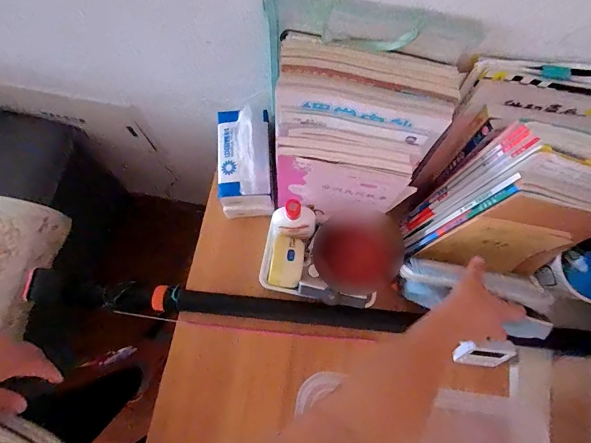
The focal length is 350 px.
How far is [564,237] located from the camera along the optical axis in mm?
497

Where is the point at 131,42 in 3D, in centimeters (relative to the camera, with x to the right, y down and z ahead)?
(-25.2, -27.5, 53.5)

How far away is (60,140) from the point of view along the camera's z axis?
2.841ft

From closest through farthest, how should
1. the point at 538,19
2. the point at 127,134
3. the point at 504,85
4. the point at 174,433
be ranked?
the point at 538,19 < the point at 504,85 < the point at 174,433 < the point at 127,134

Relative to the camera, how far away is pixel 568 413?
524 millimetres

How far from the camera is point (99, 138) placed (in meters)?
0.866

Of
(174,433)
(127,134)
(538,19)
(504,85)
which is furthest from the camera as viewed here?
(127,134)

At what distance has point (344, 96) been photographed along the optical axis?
0.424 metres

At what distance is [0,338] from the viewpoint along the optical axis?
0.401 m

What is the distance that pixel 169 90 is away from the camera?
24.76 inches

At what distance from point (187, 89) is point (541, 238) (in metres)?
0.616

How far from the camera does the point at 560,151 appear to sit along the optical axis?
0.396 m

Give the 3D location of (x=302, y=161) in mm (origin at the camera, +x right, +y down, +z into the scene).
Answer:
(9, -77, 445)

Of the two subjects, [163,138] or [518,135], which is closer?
[518,135]

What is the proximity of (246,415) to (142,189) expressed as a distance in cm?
78.8

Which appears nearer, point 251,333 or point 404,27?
point 404,27

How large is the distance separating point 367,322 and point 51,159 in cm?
86.3

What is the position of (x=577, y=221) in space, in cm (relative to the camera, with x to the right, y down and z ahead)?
(38.3, 0.0, 47.2)

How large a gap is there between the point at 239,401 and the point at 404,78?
1.789ft

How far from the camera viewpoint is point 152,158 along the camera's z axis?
931mm

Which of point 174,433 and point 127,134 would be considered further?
point 127,134

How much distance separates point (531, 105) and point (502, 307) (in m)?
0.281

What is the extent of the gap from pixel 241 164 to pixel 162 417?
429 millimetres
